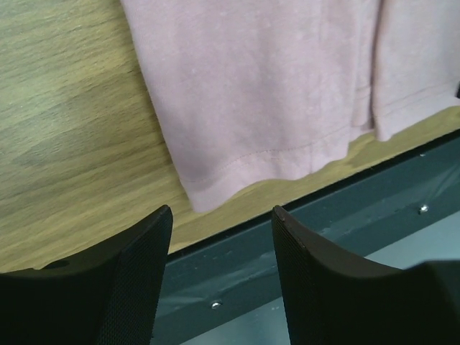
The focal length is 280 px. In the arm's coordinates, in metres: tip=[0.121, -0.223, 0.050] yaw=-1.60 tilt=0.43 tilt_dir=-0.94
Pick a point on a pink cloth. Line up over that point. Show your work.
Pink cloth: pixel (262, 86)
Going straight down, the gripper lands at: (200, 171)
Error right in the picture ~ 0.040 m
Error up in the picture ~ 0.050 m
Picture right, in the arm's axes = (cos(yaw), sin(yaw)) = (cos(-1.60), sin(-1.60)) = (-0.029, -1.000)
Picture up, in the arm's axes = (-sin(yaw), cos(yaw)) = (1.000, -0.029)
Move = error right * picture right + error up * picture up = 0.040 * (-0.029, -1.000) + 0.050 * (1.000, -0.029) = (0.049, -0.041) m
New position = tip + move = (0.121, -0.223) + (0.049, -0.041) = (0.170, -0.264) m
Distance to move = sqrt(0.049**2 + (-0.041)**2) = 0.064 m
Lined up to begin with (within 0.02 m)? 0.064 >= 0.02, so no
